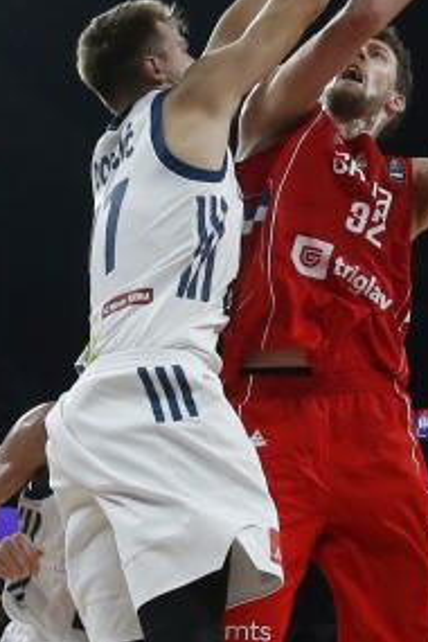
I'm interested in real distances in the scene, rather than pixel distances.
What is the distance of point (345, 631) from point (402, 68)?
5.21 ft

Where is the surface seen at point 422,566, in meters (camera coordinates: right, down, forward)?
(0.50, 0.59, 4.61)

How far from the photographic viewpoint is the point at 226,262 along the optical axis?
4.00m

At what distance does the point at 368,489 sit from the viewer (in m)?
4.57

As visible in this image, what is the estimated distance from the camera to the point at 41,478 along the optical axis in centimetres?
545

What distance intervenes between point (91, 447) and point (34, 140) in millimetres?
23218

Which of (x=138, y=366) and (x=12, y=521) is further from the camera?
(x=12, y=521)

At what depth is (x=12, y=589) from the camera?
5490 millimetres

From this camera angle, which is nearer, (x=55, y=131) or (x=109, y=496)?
(x=109, y=496)

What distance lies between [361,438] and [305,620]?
23.9 meters

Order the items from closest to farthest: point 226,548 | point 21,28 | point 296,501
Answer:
1. point 226,548
2. point 296,501
3. point 21,28

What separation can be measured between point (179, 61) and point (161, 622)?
1352mm

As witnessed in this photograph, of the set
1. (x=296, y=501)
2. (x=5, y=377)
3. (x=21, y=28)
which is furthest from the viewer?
(x=5, y=377)

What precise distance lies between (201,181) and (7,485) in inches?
41.1

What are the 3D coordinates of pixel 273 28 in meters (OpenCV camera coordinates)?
(0.12, -0.59, 4.01)

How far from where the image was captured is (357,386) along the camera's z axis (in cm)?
467

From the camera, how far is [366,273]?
485 centimetres

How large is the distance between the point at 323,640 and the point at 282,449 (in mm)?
23312

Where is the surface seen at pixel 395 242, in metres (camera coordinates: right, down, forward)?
(0.46, -0.20, 4.97)

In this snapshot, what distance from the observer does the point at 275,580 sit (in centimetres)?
364

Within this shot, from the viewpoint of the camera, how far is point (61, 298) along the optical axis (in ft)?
99.4

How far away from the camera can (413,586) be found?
4.60 m

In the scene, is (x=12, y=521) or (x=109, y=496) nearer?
(x=109, y=496)
